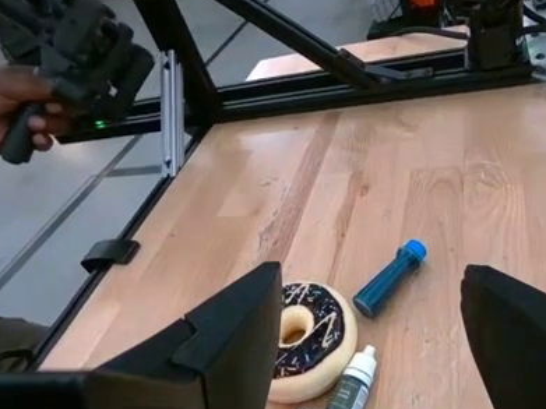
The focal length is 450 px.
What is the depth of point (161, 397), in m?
0.047
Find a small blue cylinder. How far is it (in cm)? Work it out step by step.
Position in the image: (372, 296)
Edge pixels: (359, 312), (422, 245)
Apparent size = sqrt((422 - 359)**2 + (312 - 245)**2) = 92 px
True size ~ 6.6 cm
Depth = focal length * true size / apparent size = 450 * 6.6 / 92 = 32.3 cm
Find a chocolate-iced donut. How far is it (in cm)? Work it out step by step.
Position in the image: (319, 327)
Edge pixels: (308, 399), (323, 285)
Apparent size = sqrt((323 - 308)**2 + (399 - 285)**2) = 115 px
True size ~ 7.0 cm
Depth = focal length * true size / apparent size = 450 * 7.0 / 115 = 27.4 cm
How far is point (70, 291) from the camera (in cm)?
172.3
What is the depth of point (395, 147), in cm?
45.0
